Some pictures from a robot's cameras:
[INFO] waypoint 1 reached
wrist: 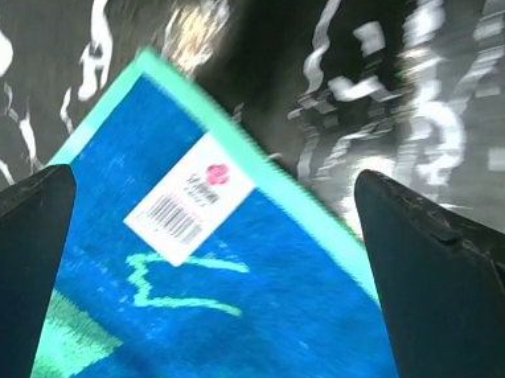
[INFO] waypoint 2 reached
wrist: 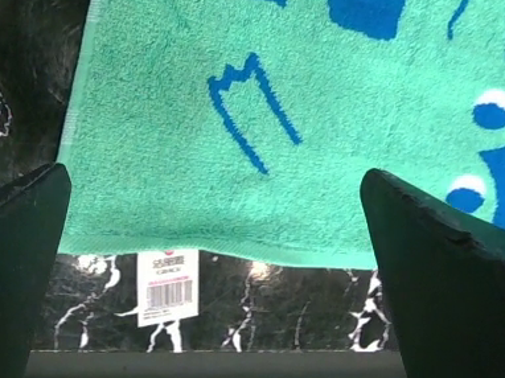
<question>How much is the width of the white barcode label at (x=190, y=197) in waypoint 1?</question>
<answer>31 mm</answer>
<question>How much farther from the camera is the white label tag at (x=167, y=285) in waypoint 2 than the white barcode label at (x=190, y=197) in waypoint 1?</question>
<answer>33 mm</answer>
